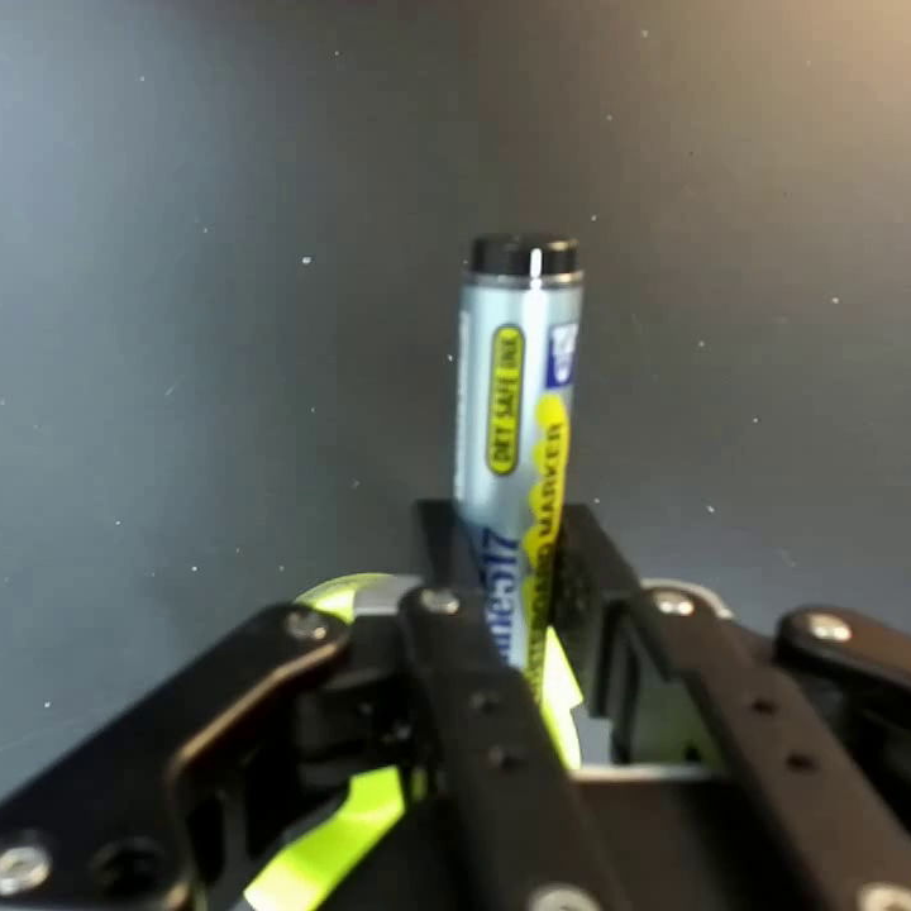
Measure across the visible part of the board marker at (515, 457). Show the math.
True span: about 2.0 cm
Endpoints: (454, 452), (567, 462)
Apparent span = sqrt((567 - 454)^2 + (462 - 452)^2) = 113 px
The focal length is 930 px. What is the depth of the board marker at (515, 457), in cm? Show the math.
Distance = focal length * true span / apparent span = 930 * 2.0 / 113 = 16.5 cm
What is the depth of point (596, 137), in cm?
32.2
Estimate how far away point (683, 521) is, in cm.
31.2
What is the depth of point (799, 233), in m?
0.321
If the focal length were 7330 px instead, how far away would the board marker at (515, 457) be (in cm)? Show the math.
Distance = focal length * true span / apparent span = 7330 * 2.0 / 113 = 129.7 cm
